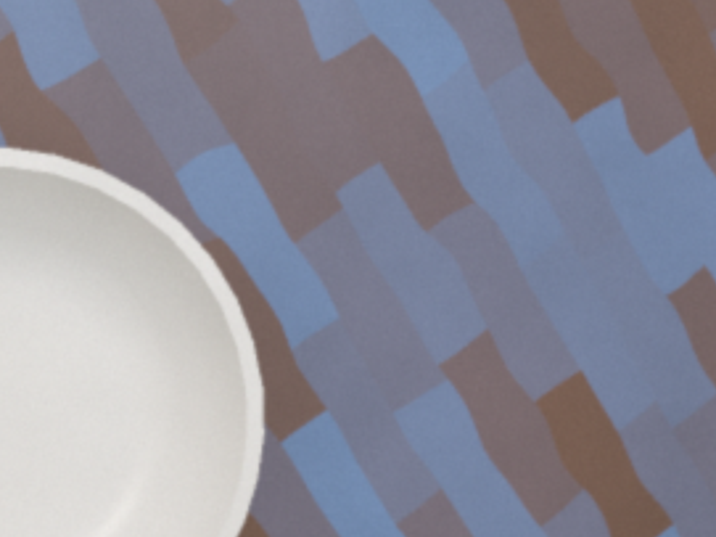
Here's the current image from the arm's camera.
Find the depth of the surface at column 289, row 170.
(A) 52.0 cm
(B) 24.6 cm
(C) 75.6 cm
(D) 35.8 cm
B
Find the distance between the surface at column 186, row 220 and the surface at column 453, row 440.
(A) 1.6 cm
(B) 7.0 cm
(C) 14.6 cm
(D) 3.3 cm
B
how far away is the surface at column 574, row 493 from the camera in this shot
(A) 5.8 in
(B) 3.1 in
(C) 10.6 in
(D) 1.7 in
C
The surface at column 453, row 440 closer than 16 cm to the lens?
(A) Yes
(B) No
B
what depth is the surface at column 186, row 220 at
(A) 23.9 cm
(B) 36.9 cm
A
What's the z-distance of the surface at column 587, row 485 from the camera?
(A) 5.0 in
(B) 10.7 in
B
